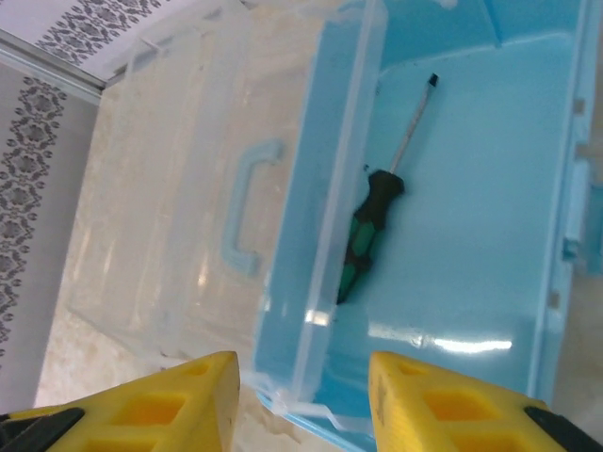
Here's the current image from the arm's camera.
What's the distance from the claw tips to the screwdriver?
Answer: About 0.18 metres.
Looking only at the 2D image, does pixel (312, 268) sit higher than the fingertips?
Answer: Yes.
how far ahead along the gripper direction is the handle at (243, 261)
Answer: About 0.24 metres along the axis.
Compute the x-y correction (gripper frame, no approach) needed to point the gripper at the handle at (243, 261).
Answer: Move 0.06 metres left and 0.11 metres down.
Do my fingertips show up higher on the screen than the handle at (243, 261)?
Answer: No.
